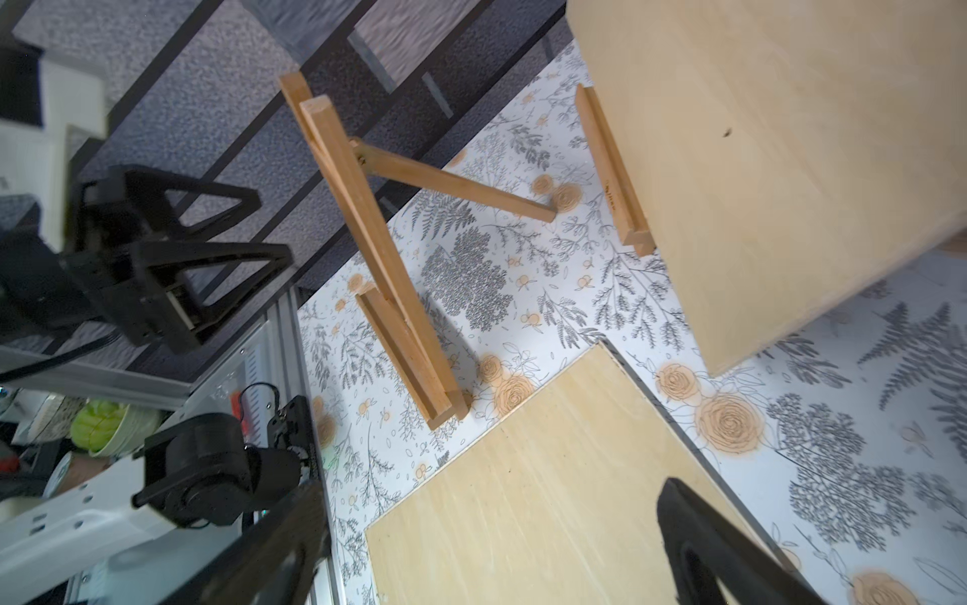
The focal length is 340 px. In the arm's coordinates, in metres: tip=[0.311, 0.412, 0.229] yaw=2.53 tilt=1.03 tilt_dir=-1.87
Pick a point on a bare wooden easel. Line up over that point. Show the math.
Bare wooden easel: pixel (381, 299)
Where the gripper would land: (612, 501)
Gap right in the image: about -0.228 m
Gap up in the image: about 0.195 m
Image right, in the arm's axes = (cos(yaw), sin(yaw)) = (cos(2.53), sin(2.53)) = (-0.819, 0.574)
Image up, in the arm's axes = (-sin(yaw), cos(yaw)) = (-0.574, -0.819)
Move = gap right * image right + gap up * image up = -0.228 * (-0.819, 0.574) + 0.195 * (-0.574, -0.819) = (0.075, -0.291) m
New position = tip + move = (0.311, 0.412) + (0.075, -0.291) = (0.386, 0.121) m
Length of the move = sqrt(0.075^2 + (-0.291)^2) = 0.301 m
Lined up to begin with (within 0.02 m)? 0.301 >= 0.02, so no
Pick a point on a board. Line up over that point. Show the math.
Board: pixel (787, 116)
Where the gripper would land: (612, 501)
Gap right in the image: about 0.122 m
Gap up in the image: about 0.139 m
Image right, in the arm's axes = (cos(yaw), sin(yaw)) = (cos(2.53), sin(2.53)) = (-0.819, 0.574)
Image up, in the arm's axes = (-sin(yaw), cos(yaw)) = (-0.574, -0.819)
Move = gap right * image right + gap up * image up = 0.122 * (-0.819, 0.574) + 0.139 * (-0.574, -0.819) = (-0.180, -0.044) m
New position = tip + move = (0.311, 0.412) + (-0.180, -0.044) = (0.131, 0.368) m
Length of the move = sqrt((-0.180)^2 + (-0.044)^2) = 0.185 m
Lined up to begin with (within 0.02 m)? 0.185 >= 0.02, so no
